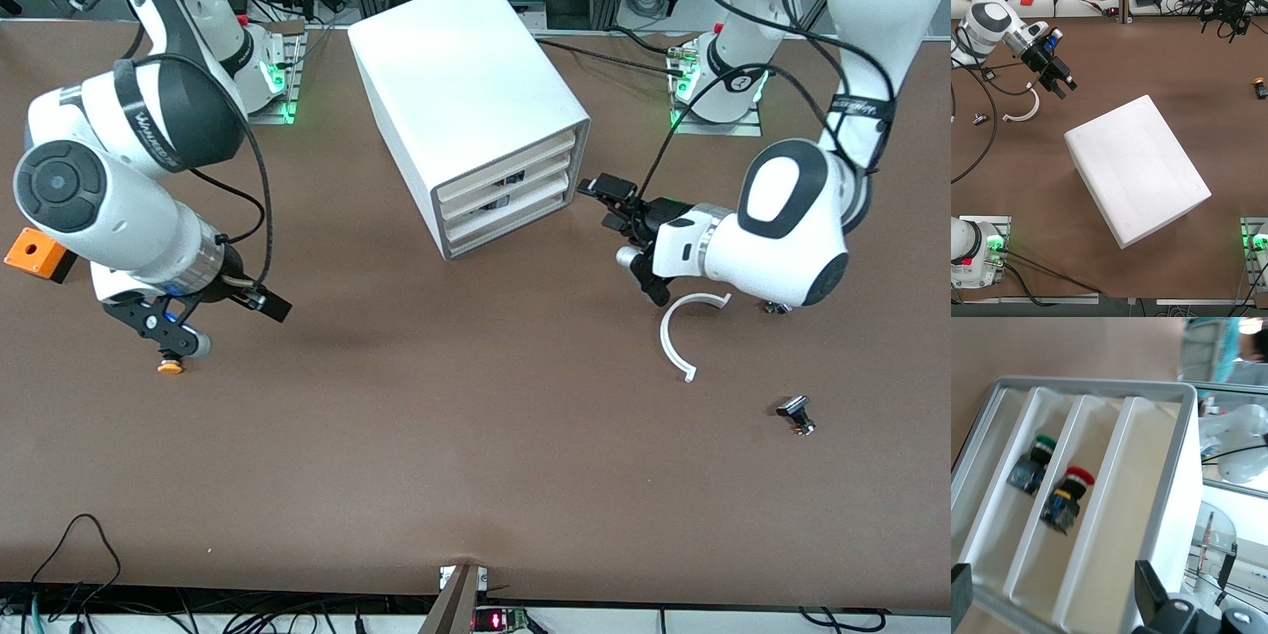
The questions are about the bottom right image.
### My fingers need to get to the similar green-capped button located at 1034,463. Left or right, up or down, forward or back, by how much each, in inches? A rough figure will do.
2 inches left, then 2 inches up, then 8 inches forward.

